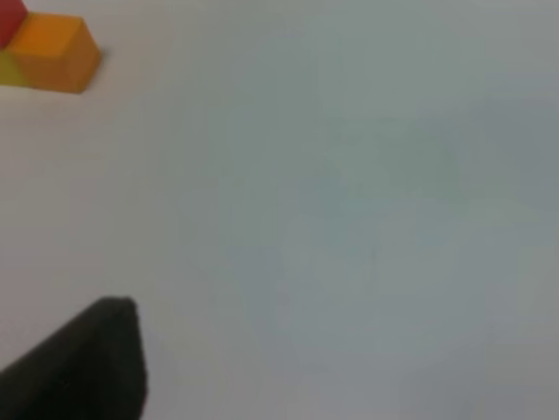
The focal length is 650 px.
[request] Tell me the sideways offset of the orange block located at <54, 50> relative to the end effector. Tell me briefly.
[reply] Around 20.7 cm left.
